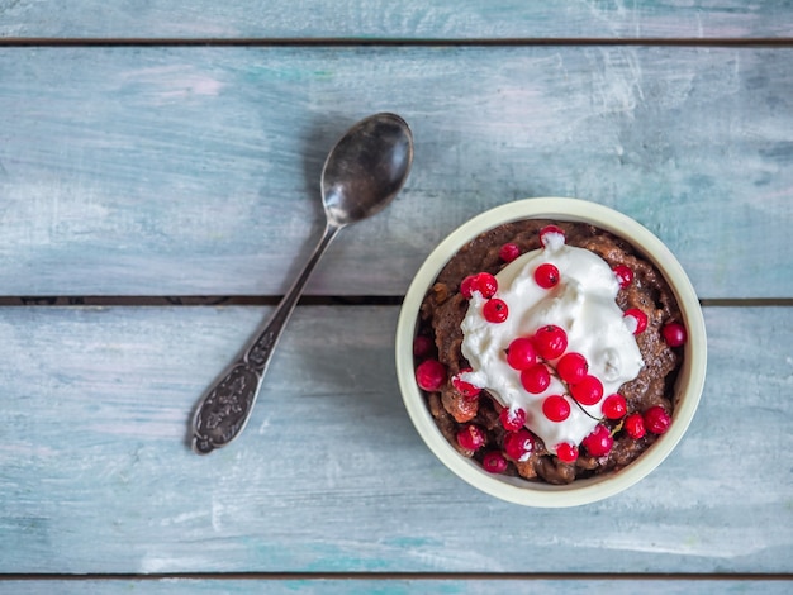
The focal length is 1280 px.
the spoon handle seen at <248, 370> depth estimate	47.8 centimetres
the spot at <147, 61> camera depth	48.8 centimetres
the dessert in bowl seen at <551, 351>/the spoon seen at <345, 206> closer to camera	the dessert in bowl
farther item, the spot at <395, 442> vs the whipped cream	the spot at <395, 442>
